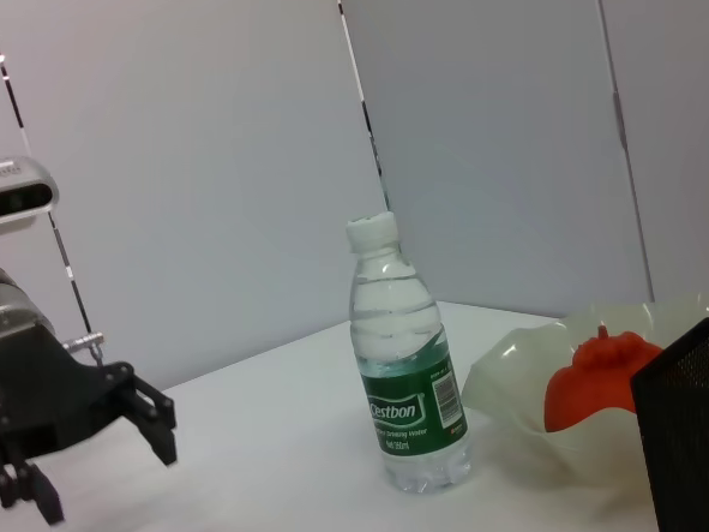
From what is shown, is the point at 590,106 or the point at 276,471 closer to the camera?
the point at 276,471

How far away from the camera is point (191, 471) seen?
1.968 feet

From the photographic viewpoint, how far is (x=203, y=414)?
2.401 ft

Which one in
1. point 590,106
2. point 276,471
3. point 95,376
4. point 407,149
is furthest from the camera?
point 407,149

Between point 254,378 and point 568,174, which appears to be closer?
point 568,174

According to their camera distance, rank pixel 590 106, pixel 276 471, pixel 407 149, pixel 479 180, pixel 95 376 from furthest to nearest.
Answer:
pixel 407 149 > pixel 479 180 > pixel 590 106 > pixel 276 471 > pixel 95 376

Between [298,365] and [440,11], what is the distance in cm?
41.5

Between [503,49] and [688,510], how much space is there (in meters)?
0.52

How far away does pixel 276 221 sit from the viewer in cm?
92.8

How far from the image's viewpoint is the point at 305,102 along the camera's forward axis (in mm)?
928

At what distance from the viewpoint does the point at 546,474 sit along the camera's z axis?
0.45m

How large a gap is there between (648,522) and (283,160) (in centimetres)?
65.4

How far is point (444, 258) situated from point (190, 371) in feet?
1.13

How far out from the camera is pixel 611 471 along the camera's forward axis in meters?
0.41

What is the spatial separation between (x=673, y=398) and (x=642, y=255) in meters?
0.39

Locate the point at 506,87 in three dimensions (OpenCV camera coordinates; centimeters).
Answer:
(15.1, -17.7, 72.1)

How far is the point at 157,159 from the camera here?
864 mm

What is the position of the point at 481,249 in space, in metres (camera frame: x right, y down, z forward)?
(0.147, -0.019, 0.837)

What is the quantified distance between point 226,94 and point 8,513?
1.690 ft

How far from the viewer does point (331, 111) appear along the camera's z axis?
94.3 centimetres

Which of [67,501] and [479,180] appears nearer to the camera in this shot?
[67,501]

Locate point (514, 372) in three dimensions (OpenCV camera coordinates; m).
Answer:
(0.116, 0.078, 0.528)

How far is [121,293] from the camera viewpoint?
86.3 centimetres
